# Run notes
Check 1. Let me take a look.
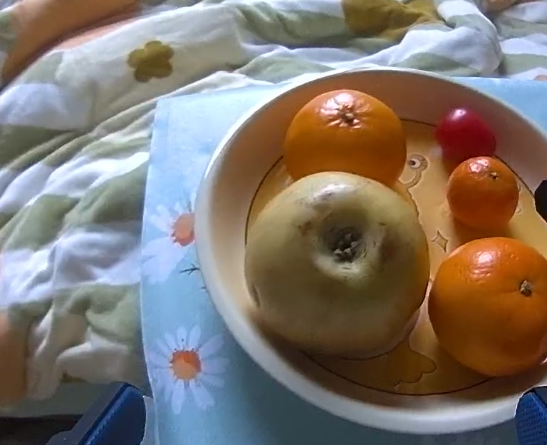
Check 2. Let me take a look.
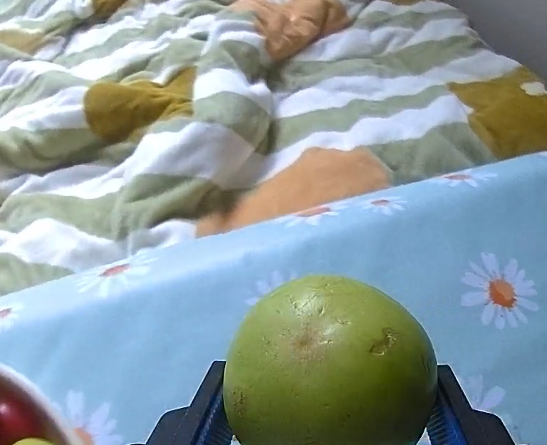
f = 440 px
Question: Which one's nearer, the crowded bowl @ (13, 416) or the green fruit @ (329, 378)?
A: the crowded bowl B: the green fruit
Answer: B

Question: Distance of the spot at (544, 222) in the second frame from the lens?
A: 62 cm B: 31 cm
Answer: B

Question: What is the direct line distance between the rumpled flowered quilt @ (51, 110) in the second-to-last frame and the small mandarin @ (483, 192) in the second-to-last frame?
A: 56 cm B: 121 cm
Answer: A

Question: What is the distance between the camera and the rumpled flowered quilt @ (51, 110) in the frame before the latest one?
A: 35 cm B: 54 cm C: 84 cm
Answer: B

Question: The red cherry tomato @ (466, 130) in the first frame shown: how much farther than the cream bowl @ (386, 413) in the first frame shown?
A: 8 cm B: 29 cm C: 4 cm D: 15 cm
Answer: A

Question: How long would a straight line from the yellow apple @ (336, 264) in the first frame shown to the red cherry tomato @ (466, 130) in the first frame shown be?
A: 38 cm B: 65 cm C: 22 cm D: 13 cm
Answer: D

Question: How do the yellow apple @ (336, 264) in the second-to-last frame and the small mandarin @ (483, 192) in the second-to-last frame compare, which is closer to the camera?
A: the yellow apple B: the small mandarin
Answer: A

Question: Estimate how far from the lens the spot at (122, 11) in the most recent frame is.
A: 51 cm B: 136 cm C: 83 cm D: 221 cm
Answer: C

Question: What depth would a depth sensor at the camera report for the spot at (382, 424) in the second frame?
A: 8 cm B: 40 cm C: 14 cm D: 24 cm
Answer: A

